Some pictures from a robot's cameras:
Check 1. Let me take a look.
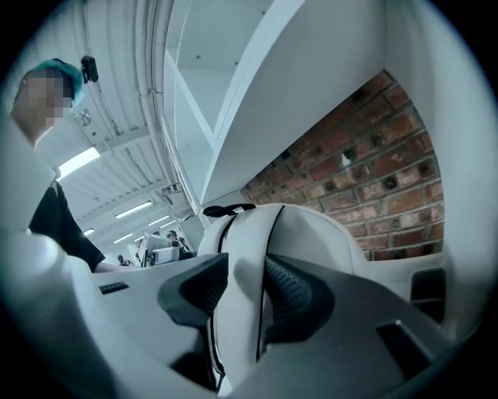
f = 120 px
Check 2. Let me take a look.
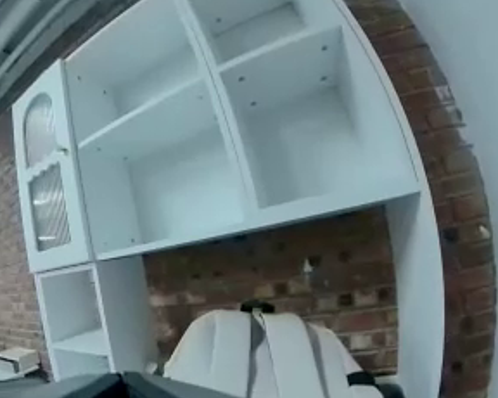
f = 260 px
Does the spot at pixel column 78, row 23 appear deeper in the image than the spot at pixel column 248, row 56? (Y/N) Y
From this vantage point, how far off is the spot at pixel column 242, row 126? Estimated at 59.6 centimetres.
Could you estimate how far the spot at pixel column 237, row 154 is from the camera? The depth is 51.5 centimetres.
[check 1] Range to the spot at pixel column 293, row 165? Around 41.4 centimetres.
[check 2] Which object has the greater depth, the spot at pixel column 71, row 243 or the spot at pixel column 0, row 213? Probably the spot at pixel column 0, row 213.
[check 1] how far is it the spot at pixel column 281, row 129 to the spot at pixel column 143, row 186 It's about 378.8 centimetres.
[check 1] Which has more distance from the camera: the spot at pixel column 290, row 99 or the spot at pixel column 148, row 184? I think the spot at pixel column 148, row 184.
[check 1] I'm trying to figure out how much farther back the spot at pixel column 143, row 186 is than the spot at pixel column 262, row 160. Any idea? Around 226.0 centimetres deeper.
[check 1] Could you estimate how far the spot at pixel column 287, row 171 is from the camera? About 44.7 centimetres from the camera.
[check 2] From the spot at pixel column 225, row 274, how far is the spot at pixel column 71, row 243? About 47.0 centimetres.
